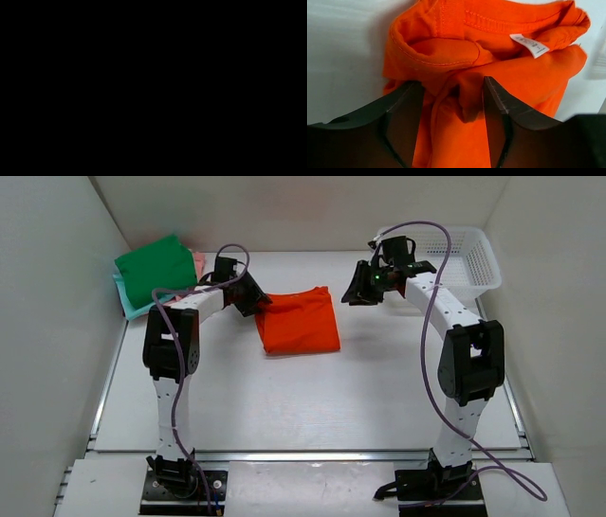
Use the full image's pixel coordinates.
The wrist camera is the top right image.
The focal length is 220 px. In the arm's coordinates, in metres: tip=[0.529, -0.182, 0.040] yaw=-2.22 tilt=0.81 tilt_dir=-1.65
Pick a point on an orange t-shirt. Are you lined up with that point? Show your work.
Orange t-shirt: at (470, 37)
Where the gripper would land if lowered vertically: (452, 80)
Offset right in the image ≈ 0.030 m
Offset up in the image ≈ 0.018 m
Image right, in the arm's axes = (cos(yaw), sin(yaw)) = (cos(-2.22), sin(-2.22)) = (-0.605, -0.797)
Image up, in the arm's axes = (-sin(yaw), cos(yaw)) = (0.797, -0.605)
Move = offset right × image right + offset up × image up = 0.030 × (-0.605, -0.797) + 0.018 × (0.797, -0.605) = (-0.004, -0.035) m
Goal = tip + move = (0.529, -0.182) + (-0.004, -0.035) = (0.525, -0.217) m
Distance to move = √((-0.004)² + (-0.035)²) = 0.035 m
Lined up (within 0.02 m)? 0.035 ≥ 0.02, so no
